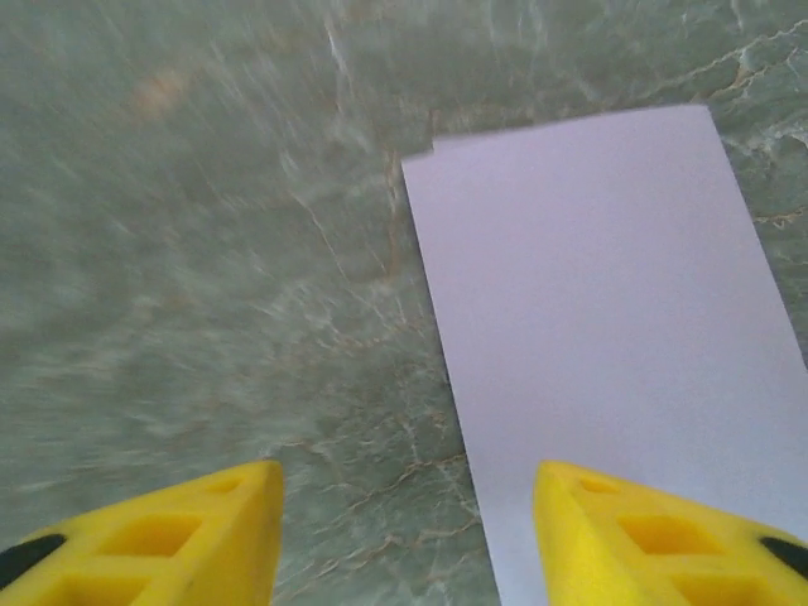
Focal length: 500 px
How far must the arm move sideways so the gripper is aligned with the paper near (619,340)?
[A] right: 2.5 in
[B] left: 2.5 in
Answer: A
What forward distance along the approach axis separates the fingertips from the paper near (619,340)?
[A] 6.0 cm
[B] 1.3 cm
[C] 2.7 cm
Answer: A
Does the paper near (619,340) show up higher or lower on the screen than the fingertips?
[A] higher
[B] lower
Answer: A
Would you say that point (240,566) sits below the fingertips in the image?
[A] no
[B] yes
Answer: B
